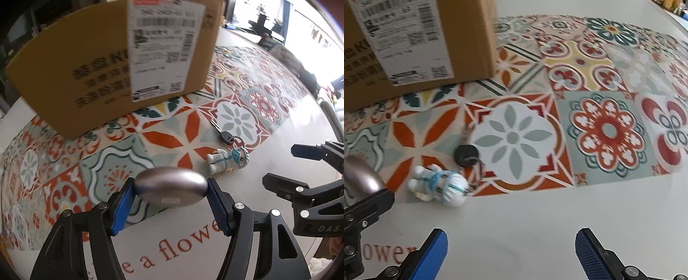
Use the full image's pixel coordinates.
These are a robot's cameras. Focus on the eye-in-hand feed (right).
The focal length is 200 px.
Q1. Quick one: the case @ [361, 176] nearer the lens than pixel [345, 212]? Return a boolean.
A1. False

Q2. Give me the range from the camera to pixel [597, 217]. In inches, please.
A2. Its depth is about 5.3 inches.

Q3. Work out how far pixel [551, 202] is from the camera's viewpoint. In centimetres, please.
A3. 14.4 centimetres from the camera.

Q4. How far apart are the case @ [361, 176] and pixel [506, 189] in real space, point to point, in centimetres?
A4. It comes to 12.0 centimetres.

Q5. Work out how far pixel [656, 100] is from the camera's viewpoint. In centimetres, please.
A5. 19.2 centimetres, roughly.

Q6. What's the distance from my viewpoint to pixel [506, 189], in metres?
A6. Roughly 0.151 metres from the viewpoint.

